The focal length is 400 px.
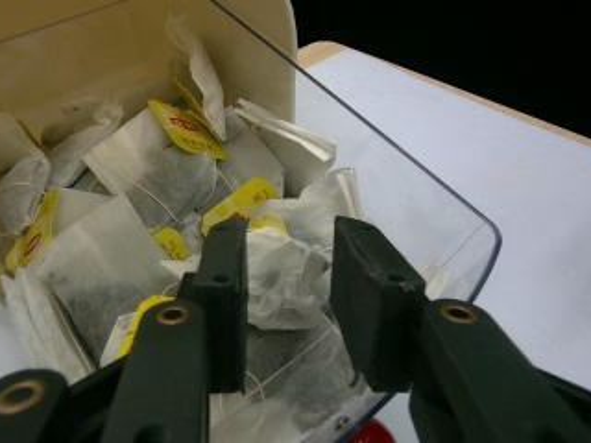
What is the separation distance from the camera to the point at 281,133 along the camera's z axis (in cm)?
14.4

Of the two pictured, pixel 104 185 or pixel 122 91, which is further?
pixel 122 91

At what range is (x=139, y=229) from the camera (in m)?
0.131

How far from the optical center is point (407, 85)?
1.432 feet

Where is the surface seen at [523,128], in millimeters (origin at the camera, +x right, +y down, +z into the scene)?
(204, -84, 380)

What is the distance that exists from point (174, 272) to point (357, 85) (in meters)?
0.365

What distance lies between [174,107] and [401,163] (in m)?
0.236

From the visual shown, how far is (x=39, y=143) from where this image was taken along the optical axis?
150 mm

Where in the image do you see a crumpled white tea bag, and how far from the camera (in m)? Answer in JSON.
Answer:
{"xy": [283, 277], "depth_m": 0.111}

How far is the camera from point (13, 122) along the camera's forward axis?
0.428 ft

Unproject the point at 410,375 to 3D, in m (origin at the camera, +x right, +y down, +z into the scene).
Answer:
(0.022, 0.029, 0.078)

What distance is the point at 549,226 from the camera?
0.996 ft

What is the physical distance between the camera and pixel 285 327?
0.119m

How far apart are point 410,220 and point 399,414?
14.1cm

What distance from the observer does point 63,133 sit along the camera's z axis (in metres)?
0.152

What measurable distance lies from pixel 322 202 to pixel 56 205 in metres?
0.094

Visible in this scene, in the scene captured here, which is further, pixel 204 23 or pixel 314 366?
pixel 204 23

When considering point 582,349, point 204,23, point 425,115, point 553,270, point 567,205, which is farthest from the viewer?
point 425,115
